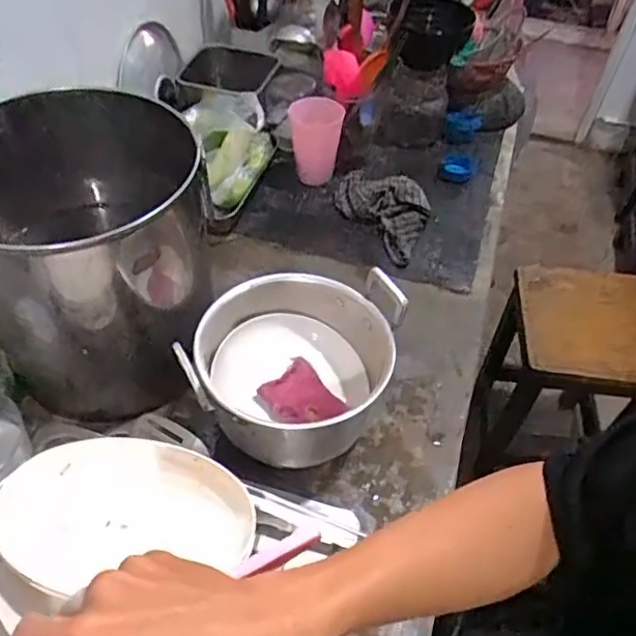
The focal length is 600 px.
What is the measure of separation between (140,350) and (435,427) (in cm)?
36.4

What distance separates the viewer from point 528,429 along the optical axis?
1.55 meters

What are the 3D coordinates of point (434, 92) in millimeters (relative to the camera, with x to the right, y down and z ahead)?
(190, -368, 1017)

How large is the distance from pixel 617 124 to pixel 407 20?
4.936 feet

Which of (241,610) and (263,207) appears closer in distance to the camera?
(241,610)

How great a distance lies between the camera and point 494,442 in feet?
5.05

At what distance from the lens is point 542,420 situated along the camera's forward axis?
5.123ft

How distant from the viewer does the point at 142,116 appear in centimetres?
68.0

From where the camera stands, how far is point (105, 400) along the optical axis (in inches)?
27.21

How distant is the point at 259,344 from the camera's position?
0.73 metres

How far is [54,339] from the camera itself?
632 mm

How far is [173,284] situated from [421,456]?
0.35 metres

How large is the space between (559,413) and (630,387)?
0.39m

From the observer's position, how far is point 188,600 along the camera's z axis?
294mm

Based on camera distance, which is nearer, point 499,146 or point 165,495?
point 165,495

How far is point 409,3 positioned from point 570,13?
1948 millimetres

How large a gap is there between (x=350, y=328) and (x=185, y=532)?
30.8 centimetres

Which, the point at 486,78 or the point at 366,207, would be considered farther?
the point at 486,78

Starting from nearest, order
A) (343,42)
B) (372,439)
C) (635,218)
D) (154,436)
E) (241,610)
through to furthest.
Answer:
(241,610), (154,436), (372,439), (343,42), (635,218)

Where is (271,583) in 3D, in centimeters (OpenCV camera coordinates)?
(-2.5, 14.4, 31.6)

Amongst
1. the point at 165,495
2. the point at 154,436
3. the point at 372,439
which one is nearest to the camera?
the point at 165,495

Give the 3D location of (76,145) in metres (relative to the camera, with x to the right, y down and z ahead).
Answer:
(-0.281, -0.199, 0.697)

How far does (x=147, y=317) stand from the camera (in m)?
0.65
